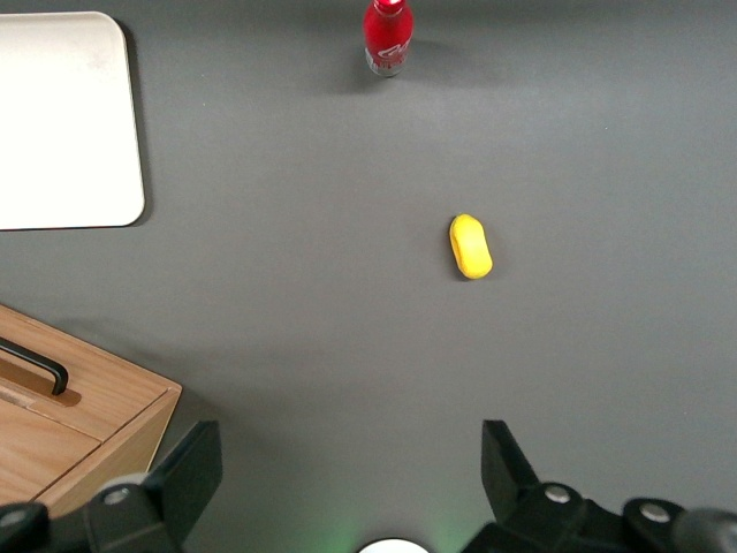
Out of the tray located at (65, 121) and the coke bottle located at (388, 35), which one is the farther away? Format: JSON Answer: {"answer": "tray"}
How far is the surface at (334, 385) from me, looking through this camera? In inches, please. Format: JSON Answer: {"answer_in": 25.0}
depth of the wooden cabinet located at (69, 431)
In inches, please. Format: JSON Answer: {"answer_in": 17.9}
